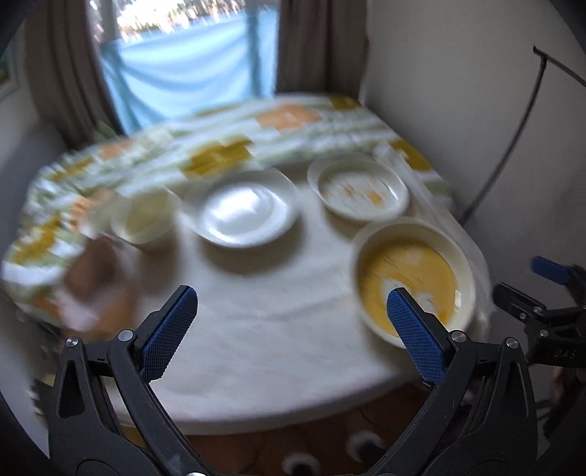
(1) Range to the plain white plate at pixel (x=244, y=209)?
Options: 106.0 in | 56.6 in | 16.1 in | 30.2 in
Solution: 16.1 in
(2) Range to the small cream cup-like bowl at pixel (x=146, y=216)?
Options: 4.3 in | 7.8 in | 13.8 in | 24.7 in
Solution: 13.8 in
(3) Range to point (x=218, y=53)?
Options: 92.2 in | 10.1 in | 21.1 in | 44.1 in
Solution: 44.1 in
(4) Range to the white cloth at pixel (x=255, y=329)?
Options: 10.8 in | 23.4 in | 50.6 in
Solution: 10.8 in
